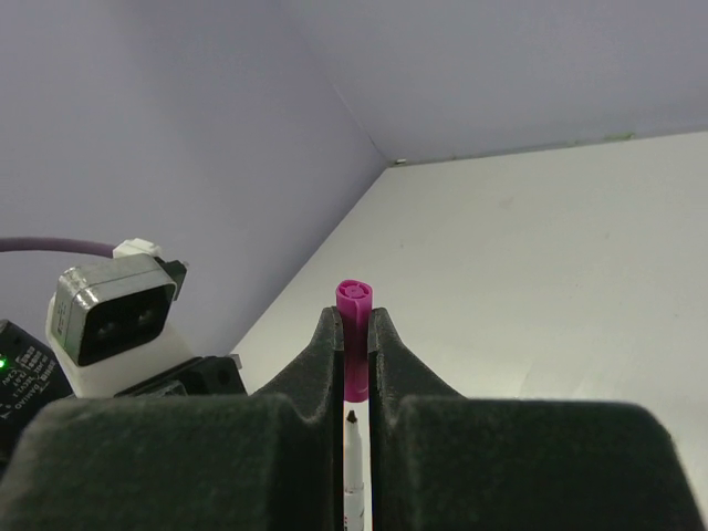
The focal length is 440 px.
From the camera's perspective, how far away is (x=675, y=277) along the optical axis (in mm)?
394

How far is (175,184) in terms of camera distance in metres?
0.75

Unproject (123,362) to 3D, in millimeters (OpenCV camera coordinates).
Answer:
(-117, 45, 212)

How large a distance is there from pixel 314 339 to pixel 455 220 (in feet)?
1.93

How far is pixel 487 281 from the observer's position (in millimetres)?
536

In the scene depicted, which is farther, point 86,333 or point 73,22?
point 73,22

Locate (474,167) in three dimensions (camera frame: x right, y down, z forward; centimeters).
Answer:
(19.5, -17.9, 75.0)

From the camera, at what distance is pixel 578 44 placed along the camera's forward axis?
0.55 metres

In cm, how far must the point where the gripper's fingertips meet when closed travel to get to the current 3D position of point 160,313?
11.4

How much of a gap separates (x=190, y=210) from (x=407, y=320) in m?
0.45

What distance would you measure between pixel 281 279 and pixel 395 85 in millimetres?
434

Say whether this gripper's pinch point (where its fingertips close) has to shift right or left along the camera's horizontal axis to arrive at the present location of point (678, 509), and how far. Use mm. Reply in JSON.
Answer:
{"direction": "right", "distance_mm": 23}

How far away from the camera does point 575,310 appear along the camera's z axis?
16.98 inches

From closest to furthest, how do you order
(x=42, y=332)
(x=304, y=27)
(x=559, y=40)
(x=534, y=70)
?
(x=559, y=40), (x=534, y=70), (x=42, y=332), (x=304, y=27)

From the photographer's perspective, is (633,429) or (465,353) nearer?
(633,429)

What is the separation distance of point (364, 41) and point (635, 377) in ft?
2.23

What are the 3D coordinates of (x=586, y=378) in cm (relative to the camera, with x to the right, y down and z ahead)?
(19.7, 9.4, 37.6)

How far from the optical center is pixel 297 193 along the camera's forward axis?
88.4 centimetres

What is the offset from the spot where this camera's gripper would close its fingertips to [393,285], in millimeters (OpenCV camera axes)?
(48, 6, 496)

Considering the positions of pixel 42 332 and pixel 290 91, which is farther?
pixel 290 91

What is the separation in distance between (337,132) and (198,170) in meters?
0.31

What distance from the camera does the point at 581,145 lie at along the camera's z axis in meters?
0.65

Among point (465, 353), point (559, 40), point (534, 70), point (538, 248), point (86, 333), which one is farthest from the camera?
point (534, 70)

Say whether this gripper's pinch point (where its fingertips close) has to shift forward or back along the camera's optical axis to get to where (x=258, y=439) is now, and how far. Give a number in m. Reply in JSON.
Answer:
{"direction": "back", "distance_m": 0.116}

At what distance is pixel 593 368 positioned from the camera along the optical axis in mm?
379

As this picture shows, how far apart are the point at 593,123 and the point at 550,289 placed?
0.30 metres

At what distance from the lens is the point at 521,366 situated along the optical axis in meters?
0.42
